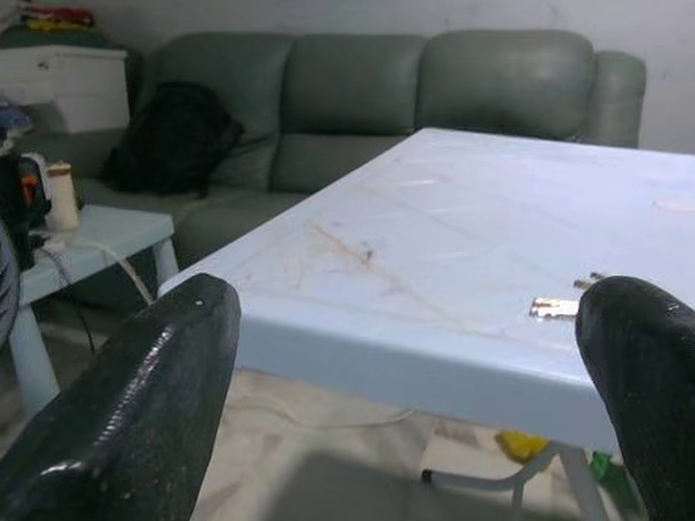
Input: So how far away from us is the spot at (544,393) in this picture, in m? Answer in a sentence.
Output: In camera coordinates, the spot at (544,393) has a depth of 0.27 m.
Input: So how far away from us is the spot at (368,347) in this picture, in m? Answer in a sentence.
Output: In camera coordinates, the spot at (368,347) has a depth of 0.30 m.
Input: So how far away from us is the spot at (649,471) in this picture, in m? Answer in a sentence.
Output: In camera coordinates, the spot at (649,471) has a depth of 0.08 m.
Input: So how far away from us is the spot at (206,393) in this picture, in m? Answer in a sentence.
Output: In camera coordinates, the spot at (206,393) has a depth of 0.08 m.
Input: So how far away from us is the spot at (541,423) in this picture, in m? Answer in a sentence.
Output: In camera coordinates, the spot at (541,423) has a depth of 0.27 m.
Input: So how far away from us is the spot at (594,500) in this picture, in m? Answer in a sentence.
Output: In camera coordinates, the spot at (594,500) has a depth of 0.51 m.
